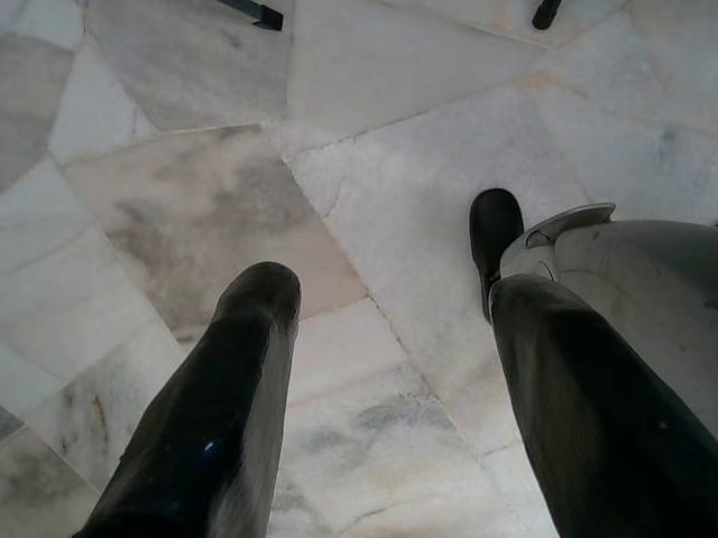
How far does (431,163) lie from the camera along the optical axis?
621mm

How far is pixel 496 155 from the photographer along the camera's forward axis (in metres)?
0.610

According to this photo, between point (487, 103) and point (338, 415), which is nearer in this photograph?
point (487, 103)

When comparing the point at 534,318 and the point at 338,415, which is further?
the point at 338,415

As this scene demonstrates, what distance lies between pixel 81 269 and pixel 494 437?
0.686 metres

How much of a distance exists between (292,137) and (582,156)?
38.9 cm

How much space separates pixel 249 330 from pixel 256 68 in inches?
25.23

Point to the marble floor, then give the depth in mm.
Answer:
(169, 202), 679 mm

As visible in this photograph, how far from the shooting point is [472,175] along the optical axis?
2.023 feet

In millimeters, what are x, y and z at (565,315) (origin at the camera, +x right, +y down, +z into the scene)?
(33, 8, 76)

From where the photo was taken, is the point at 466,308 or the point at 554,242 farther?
the point at 466,308

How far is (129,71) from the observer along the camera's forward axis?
654 mm

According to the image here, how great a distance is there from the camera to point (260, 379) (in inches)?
2.53

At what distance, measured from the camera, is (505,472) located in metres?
0.677

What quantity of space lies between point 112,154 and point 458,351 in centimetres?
58.6

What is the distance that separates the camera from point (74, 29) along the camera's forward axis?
0.655 metres

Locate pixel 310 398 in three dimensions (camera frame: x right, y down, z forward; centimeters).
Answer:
(-8.3, 19.7, 69.7)

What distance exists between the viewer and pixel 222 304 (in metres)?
0.081
